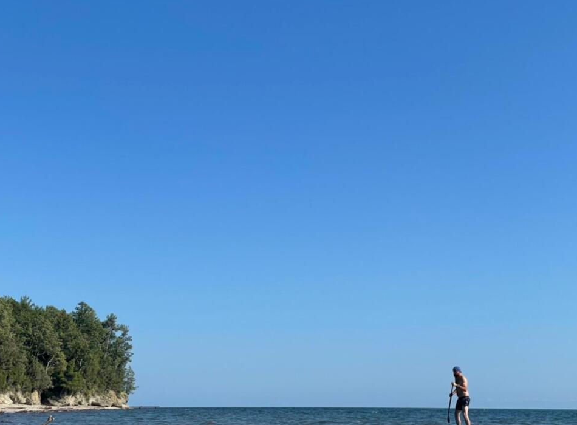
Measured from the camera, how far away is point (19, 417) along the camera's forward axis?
51973 mm

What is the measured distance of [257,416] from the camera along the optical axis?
79.4 meters

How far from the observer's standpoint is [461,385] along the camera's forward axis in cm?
2804

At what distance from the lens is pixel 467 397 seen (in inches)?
1097

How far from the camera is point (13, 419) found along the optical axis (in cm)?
4672

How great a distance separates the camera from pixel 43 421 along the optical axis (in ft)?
143

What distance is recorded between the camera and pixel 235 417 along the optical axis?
2982 inches

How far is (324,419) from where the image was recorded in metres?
59.8
